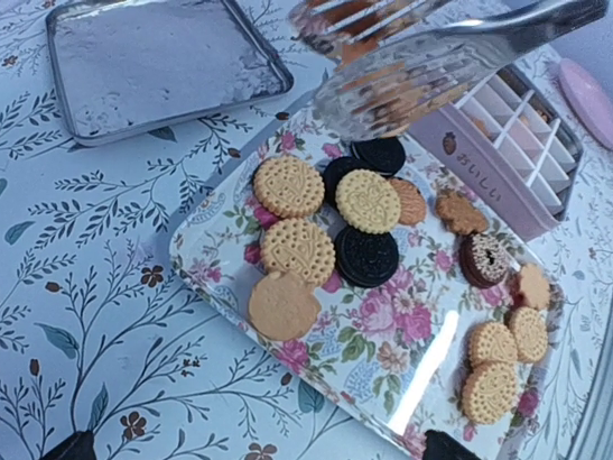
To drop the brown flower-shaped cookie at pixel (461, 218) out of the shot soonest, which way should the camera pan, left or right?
left

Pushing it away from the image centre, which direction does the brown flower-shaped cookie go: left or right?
right

